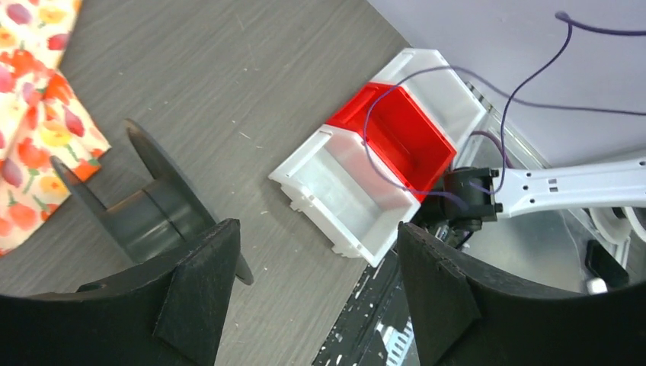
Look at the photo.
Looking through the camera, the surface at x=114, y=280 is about 3.1 inches away.
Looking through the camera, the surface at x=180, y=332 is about 3.4 inches away.
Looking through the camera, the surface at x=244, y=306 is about 16.8 inches away.
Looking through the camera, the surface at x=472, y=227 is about 17.7 inches away.
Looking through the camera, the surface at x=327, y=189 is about 20.0 inches away.
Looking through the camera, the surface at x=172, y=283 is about 3.2 inches away.
